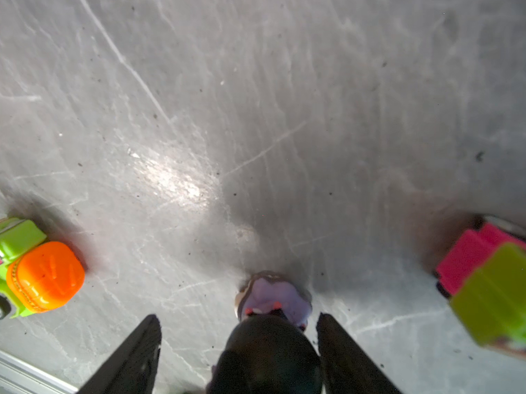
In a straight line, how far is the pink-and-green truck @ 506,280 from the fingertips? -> I estimate 0.084 m.
